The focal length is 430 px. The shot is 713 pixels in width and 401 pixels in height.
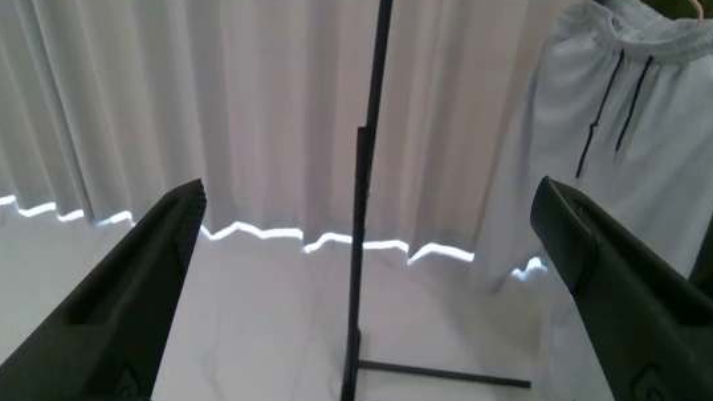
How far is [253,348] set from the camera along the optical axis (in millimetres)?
1270

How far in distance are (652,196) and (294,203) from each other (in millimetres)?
1223

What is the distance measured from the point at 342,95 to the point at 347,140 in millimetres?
165

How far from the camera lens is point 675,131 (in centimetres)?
64.6

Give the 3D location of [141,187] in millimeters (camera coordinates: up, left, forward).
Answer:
(53, 867, 1687)

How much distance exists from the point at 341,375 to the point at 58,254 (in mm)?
1173

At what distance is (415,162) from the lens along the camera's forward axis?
157.2 centimetres

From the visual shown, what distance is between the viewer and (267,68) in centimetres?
142.4

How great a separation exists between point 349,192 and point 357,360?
66.0cm

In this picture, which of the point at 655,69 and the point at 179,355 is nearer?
the point at 655,69

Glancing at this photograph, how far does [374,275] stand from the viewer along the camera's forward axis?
1605 mm

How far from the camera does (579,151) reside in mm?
799

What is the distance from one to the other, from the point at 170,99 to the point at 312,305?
87.5cm

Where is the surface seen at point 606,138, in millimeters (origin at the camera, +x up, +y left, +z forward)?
(104, -417, 739)

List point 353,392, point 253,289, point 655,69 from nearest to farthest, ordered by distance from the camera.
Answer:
point 655,69
point 353,392
point 253,289

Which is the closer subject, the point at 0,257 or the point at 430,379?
the point at 430,379

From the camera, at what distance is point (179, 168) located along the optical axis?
1635 mm

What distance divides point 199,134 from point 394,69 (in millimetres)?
731

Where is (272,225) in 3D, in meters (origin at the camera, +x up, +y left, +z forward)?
(-0.105, 0.350, 1.779)

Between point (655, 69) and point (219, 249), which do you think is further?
point (219, 249)

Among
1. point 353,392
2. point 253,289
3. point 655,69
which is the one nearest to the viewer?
point 655,69

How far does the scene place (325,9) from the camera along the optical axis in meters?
1.34

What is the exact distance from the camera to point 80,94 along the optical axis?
4.868ft
